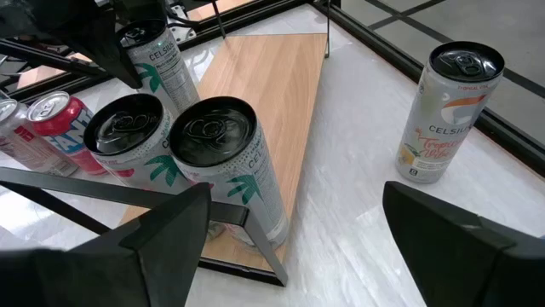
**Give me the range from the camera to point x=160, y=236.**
It's roughly 7.0 cm from the lens.

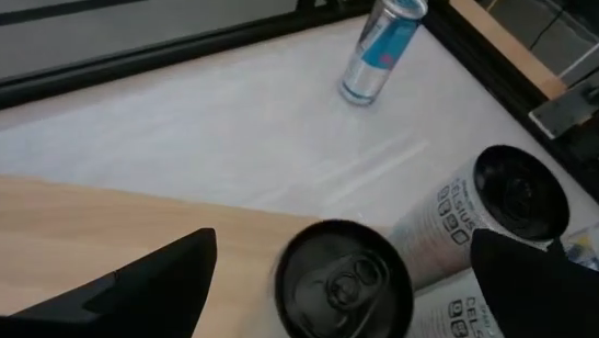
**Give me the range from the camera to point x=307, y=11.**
It's roughly 50.5 cm from the lens.

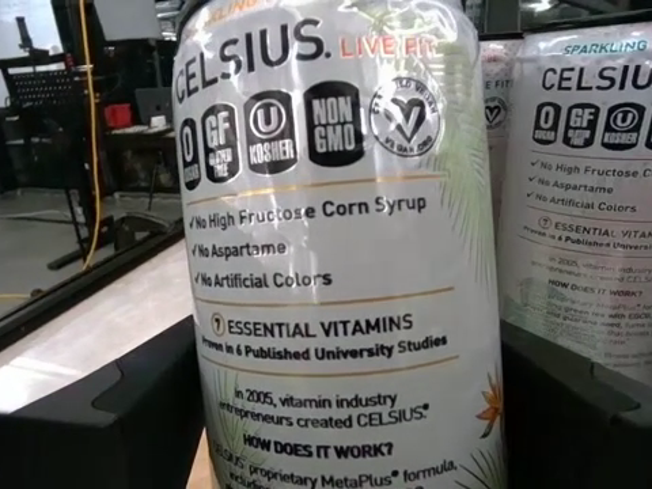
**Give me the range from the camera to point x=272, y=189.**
It's roughly 6.4 cm from the lens.

